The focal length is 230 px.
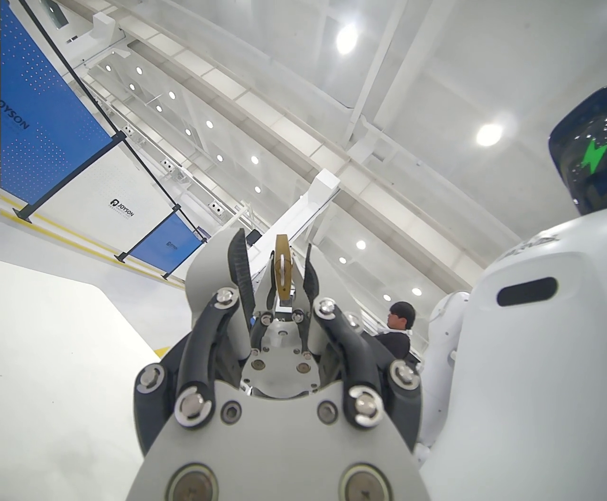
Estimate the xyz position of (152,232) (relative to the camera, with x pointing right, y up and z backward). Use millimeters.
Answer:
(-2012, 316, -3350)

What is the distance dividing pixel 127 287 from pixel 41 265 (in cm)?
109.2

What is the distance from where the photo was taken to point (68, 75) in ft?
4.987

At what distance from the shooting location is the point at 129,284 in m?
2.656

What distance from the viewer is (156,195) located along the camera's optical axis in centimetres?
293.2

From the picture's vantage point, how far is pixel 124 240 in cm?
304.3

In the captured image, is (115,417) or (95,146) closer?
(115,417)

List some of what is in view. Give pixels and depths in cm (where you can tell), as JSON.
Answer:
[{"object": "tabletop", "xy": [47, 331], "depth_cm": 36.5}, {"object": "lock", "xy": [281, 277]}]

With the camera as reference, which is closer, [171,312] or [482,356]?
[482,356]

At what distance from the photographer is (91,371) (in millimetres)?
384

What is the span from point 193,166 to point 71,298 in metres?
7.610

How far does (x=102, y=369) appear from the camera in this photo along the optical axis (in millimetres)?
410

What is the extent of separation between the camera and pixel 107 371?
415 mm

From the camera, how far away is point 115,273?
258.7 centimetres

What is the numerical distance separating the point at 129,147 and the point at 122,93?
24.150ft

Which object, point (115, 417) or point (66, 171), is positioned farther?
point (66, 171)

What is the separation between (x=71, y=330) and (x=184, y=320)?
3188 millimetres

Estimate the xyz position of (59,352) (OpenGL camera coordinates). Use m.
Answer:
(-0.385, -0.168, -0.355)
